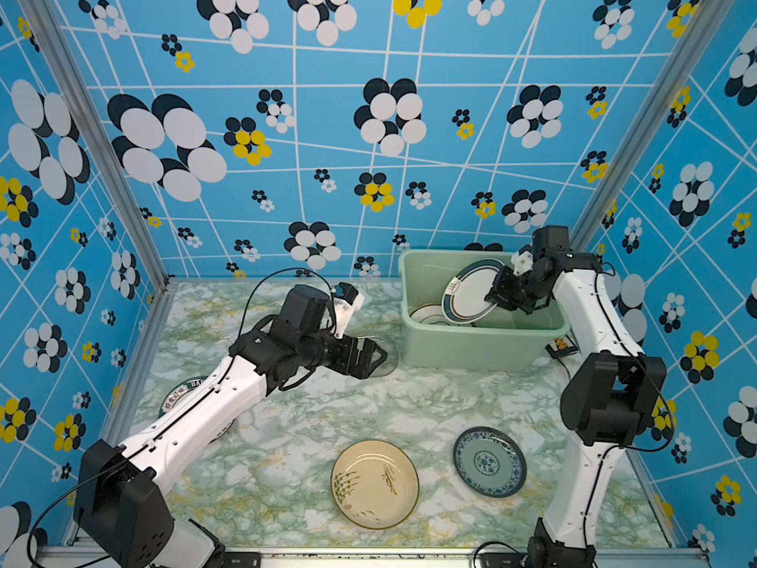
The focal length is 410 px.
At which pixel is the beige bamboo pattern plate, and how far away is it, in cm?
(375, 483), 85.5 cm
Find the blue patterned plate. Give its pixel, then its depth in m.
(488, 460), 0.885 m
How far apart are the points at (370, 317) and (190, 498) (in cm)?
61.6
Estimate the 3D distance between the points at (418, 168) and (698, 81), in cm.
53.8
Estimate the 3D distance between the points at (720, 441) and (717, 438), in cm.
0.6
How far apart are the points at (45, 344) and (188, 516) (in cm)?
43.2
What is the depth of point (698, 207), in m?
0.790
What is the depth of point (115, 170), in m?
0.969
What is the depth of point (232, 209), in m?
1.099
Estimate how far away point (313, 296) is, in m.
0.601
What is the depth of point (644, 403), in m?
0.549
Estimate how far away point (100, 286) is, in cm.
97.4
